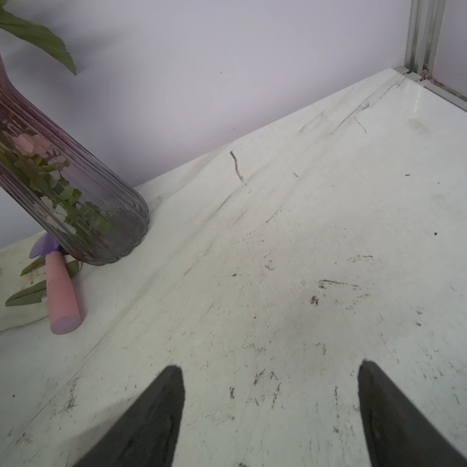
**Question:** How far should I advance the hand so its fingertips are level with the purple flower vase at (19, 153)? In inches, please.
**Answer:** Something like 6.8 inches.

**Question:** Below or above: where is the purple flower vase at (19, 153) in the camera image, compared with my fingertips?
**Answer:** In the camera image, the purple flower vase at (19, 153) is above the fingertips.

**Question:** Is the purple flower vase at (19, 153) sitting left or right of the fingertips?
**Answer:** left

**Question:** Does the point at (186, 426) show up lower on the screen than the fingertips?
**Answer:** Yes.

